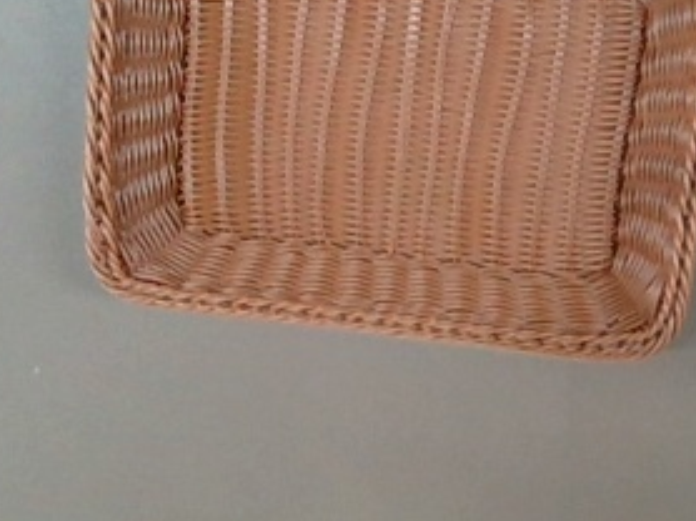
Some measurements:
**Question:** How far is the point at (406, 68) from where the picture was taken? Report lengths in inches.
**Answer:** 23.1 inches

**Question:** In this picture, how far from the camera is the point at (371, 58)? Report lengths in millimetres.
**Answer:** 588 millimetres

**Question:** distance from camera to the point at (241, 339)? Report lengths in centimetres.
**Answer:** 63.4 centimetres

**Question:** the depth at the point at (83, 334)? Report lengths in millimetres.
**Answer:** 647 millimetres

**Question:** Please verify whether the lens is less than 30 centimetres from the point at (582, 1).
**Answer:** No

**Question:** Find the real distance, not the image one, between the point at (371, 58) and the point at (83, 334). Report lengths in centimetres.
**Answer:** 25.7 centimetres

